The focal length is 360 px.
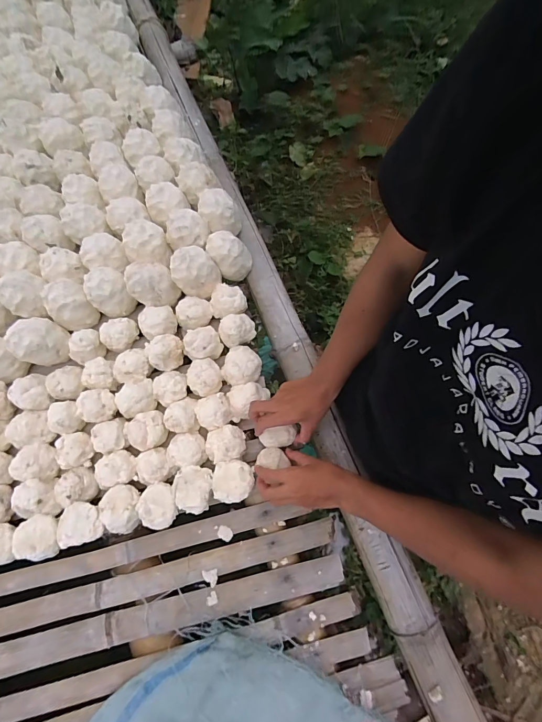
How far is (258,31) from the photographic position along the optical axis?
5.094 ft

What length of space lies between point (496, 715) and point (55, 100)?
6.509 ft

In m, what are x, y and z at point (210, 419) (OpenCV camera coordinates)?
(-0.110, 0.108, 0.657)

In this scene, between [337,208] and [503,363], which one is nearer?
[503,363]

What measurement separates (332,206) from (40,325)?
1.204 meters

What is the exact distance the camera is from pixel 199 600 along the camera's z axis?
619mm

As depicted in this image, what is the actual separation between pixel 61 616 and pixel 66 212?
2.442 feet

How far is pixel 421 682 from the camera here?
0.562m

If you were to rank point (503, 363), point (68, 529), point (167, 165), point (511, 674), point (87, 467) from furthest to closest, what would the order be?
point (511, 674), point (167, 165), point (87, 467), point (68, 529), point (503, 363)

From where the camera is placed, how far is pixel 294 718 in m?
0.564

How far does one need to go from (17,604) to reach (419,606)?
2.238 ft

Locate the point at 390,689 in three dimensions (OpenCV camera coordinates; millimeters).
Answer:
(196, 537, 587)

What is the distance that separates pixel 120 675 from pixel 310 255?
1.324 m

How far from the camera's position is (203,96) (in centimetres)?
167.5

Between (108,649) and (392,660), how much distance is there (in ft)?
1.562

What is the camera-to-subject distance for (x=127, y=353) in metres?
0.696

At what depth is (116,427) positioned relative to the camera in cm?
66.1

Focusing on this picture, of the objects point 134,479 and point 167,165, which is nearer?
point 134,479

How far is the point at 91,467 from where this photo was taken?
2.204 ft

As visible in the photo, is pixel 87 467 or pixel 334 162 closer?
pixel 87 467

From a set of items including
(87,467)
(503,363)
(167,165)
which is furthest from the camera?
(167,165)

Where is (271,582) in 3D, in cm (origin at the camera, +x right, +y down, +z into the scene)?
(0.1, 38.6, 62.7)

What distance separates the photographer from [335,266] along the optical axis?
4.701 feet
